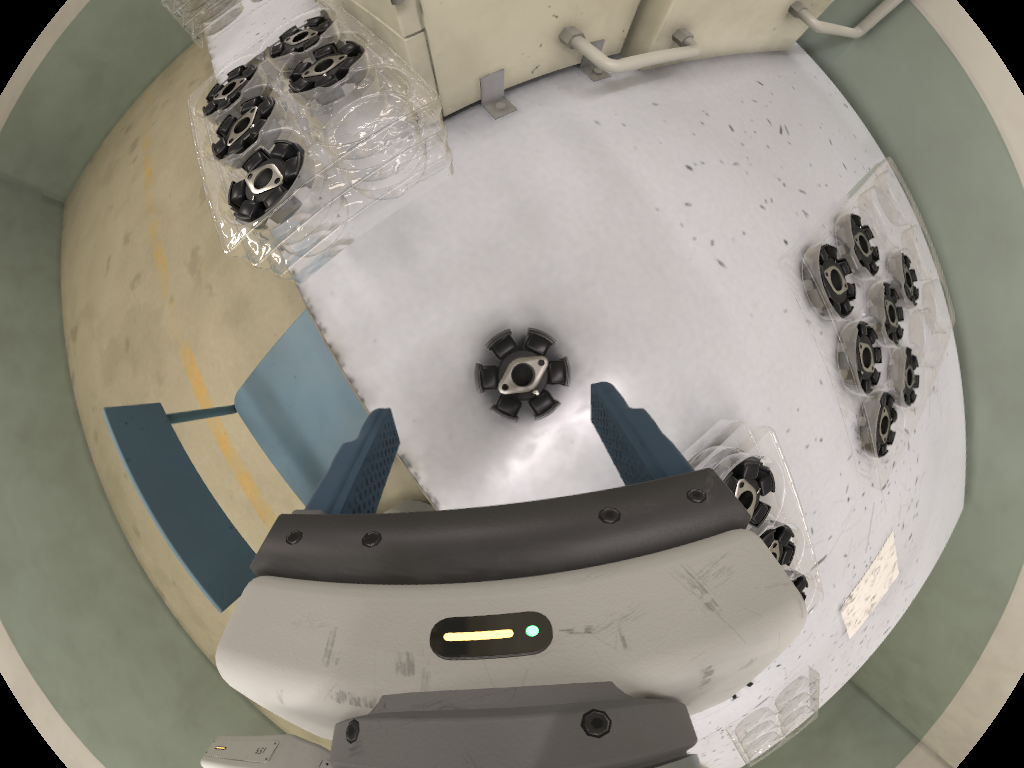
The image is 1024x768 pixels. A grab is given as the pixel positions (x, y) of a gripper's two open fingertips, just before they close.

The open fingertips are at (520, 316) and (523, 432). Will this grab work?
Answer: Yes

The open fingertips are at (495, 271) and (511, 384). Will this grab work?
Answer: No

